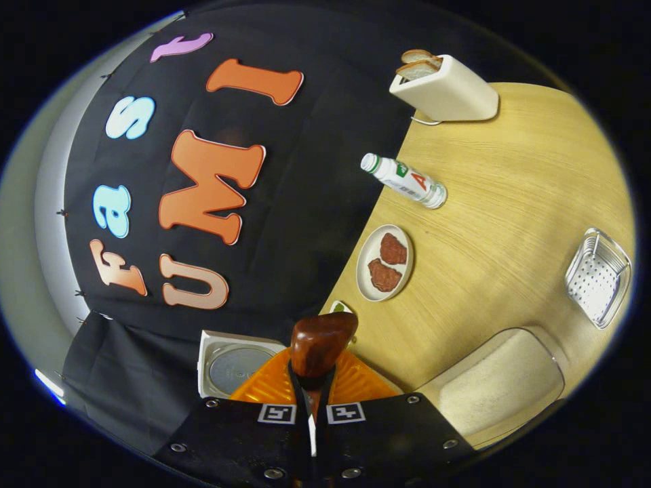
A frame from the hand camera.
- Which of these is closer to the viewer: the small bottle at (405,181) or the dark wooden spoon at (317,346)?
- the dark wooden spoon
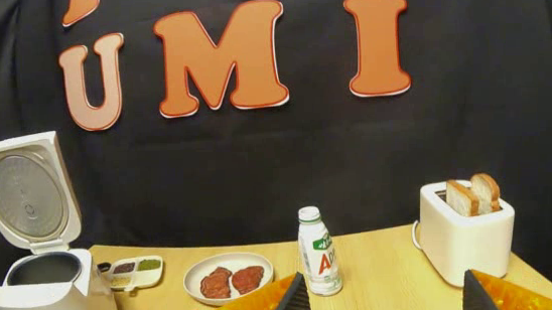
- Which of these is closer to the viewer: the spot at (204,134) or the white toaster at (466,239)?
- the white toaster at (466,239)
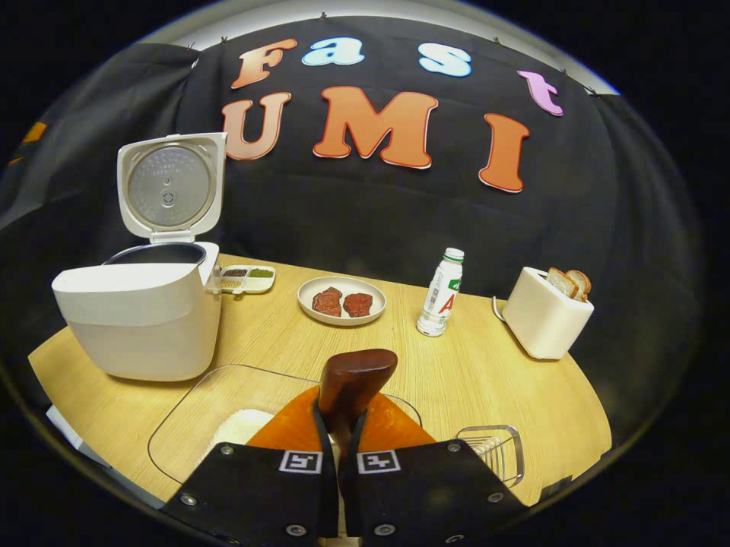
- Which of these is closer to the viewer: the white rice cooker at (138,327) or the wooden table at (503,394)?
- the white rice cooker
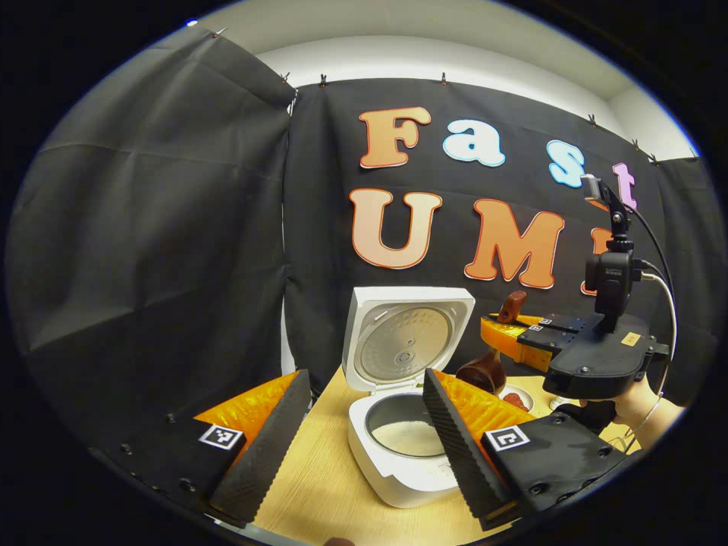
- Which of these is closer to the viewer: the spot at (410,212) or the spot at (209,224)?
- the spot at (209,224)
